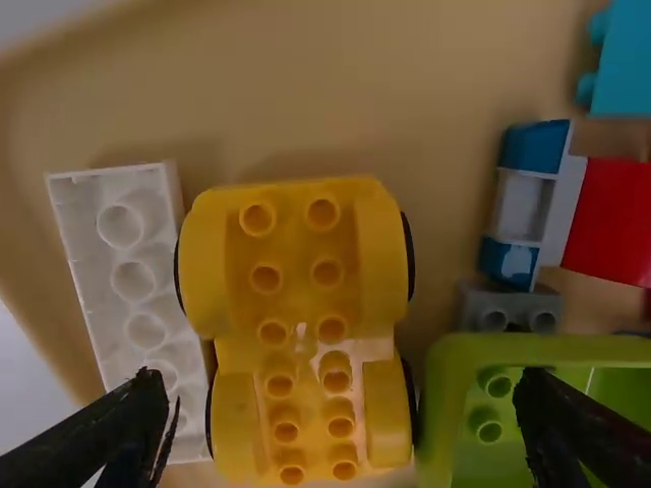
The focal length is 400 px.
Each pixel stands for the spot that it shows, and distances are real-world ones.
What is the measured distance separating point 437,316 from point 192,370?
8.1 centimetres

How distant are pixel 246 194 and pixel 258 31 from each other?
47 millimetres

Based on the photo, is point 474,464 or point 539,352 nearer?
point 539,352

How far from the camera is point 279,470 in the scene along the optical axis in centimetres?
11.7

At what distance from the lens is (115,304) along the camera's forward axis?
11.4cm

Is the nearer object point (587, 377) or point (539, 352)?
point (539, 352)

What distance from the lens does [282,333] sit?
0.108m

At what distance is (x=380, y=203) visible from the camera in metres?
0.100

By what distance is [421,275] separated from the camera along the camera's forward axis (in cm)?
13.2

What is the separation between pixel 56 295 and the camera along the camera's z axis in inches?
4.99

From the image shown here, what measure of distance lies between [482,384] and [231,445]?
0.074 m

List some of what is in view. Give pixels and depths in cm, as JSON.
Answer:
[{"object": "white brick", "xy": [137, 305], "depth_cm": 11.4}]

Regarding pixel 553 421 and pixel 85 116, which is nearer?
pixel 553 421

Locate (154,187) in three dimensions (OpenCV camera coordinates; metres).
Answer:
(-0.049, -0.017, 0.108)

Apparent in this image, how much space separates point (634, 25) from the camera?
10.4cm

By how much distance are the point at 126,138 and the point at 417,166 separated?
87 mm

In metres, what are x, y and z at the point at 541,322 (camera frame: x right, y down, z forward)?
(0.067, 0.024, 0.127)

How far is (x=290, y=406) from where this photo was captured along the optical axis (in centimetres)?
11.5
